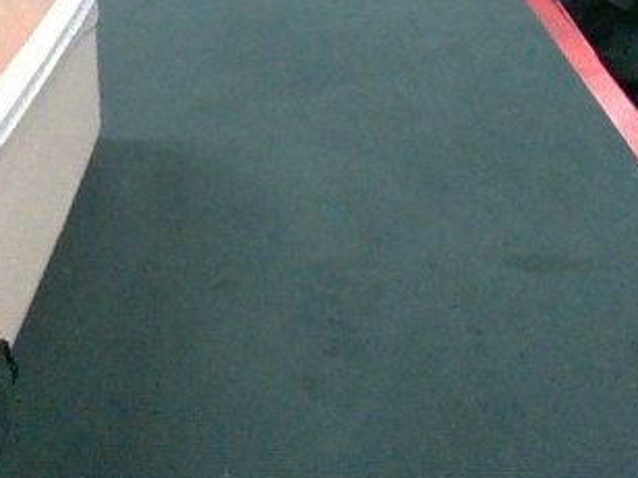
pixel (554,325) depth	446 mm
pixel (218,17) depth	811 mm
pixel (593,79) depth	711 mm
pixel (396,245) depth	500 mm
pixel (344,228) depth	512 mm
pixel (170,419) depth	383 mm
